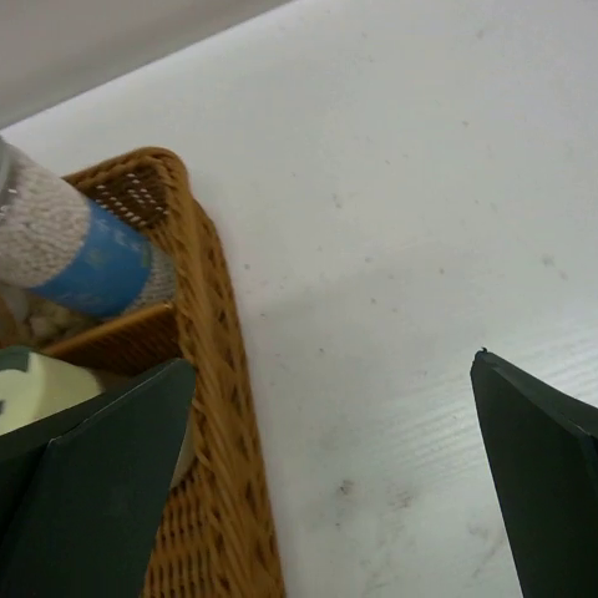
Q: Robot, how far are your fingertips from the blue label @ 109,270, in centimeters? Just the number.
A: 17.0
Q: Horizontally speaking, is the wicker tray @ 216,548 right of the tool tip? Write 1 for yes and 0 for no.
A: 0
